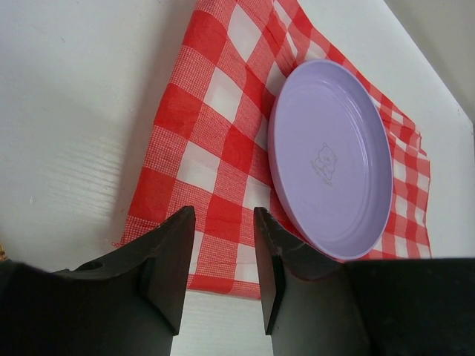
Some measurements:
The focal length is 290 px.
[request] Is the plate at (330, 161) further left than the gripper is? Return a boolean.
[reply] false
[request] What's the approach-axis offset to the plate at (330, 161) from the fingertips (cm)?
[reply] around 13.2cm
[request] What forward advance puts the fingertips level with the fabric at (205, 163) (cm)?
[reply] around 5.2cm
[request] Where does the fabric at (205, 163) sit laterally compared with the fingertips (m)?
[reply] left: 0.017m
